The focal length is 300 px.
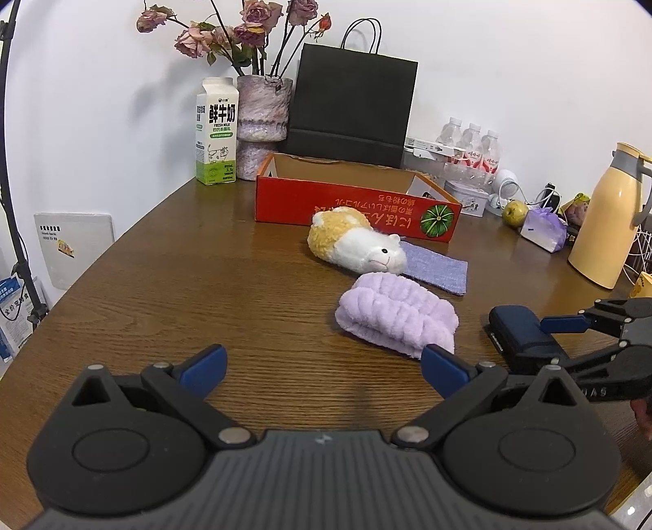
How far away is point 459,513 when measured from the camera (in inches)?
1.37

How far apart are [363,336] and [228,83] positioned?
574mm

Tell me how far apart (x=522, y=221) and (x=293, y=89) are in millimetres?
619

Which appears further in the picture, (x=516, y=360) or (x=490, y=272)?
(x=490, y=272)

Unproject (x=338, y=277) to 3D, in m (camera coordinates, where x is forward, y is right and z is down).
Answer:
(0.339, 0.016, 0.007)

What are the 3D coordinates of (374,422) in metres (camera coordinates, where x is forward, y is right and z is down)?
(0.186, 0.033, 0.101)

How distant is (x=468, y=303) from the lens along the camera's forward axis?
0.326m

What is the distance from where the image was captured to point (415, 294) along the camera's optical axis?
241mm

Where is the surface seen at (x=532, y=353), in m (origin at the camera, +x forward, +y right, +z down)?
(0.213, 0.182, 0.071)

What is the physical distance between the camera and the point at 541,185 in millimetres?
758

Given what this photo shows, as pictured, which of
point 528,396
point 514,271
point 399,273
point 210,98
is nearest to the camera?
point 528,396

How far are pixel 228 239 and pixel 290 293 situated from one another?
0.139 meters

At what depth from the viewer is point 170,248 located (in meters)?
0.348

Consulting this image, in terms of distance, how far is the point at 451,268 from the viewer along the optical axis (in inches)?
15.32

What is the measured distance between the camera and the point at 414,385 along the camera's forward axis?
0.712ft

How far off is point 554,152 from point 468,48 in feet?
1.399

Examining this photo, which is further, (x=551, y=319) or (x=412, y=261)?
(x=412, y=261)

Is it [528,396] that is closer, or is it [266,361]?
[528,396]

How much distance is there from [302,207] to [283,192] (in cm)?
3.5

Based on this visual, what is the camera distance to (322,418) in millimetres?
185

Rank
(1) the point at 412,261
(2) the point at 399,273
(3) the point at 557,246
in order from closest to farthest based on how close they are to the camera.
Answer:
1. (2) the point at 399,273
2. (1) the point at 412,261
3. (3) the point at 557,246

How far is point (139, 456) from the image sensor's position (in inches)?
1.77

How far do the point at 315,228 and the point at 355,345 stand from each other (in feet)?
0.486
